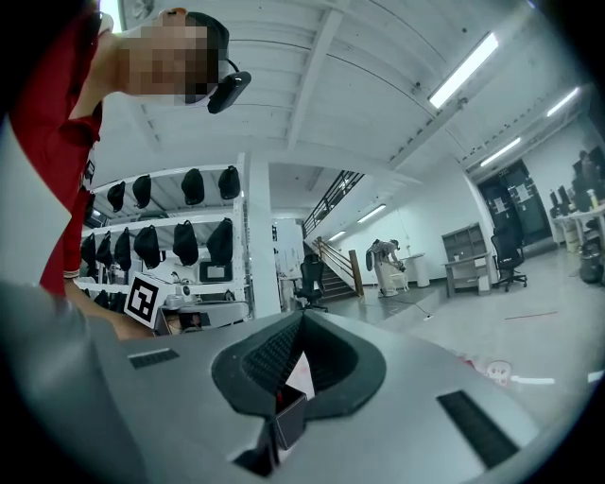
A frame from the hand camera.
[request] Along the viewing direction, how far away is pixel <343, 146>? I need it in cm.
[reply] 209.9
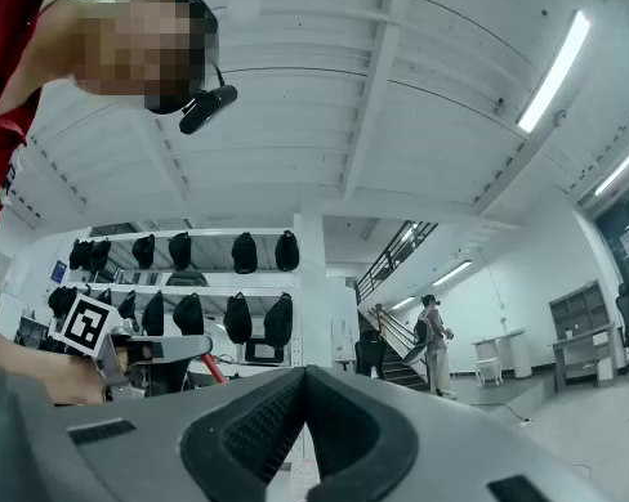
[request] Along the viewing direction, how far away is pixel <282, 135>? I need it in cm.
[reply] 176.8
